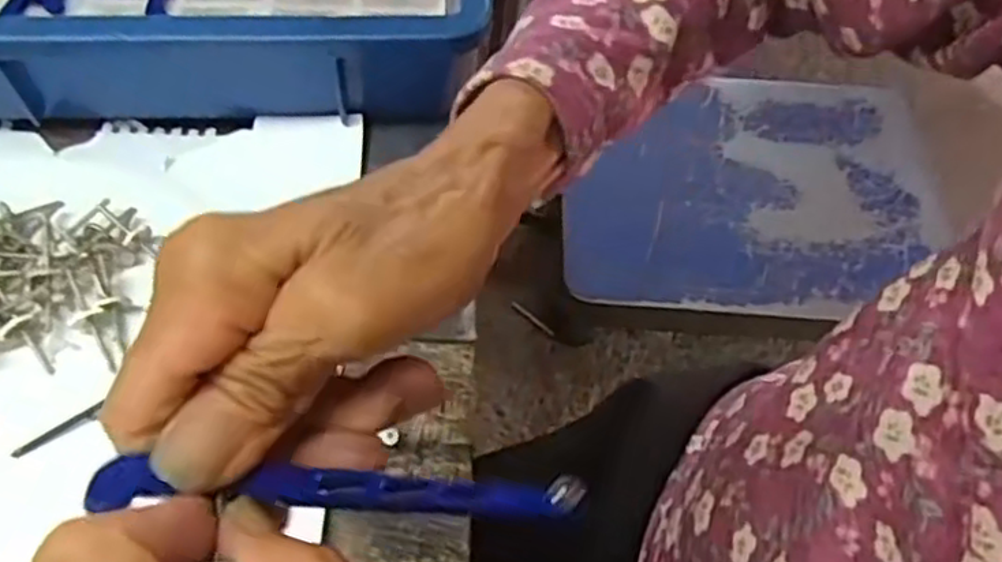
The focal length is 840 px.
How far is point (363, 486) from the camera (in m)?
0.196
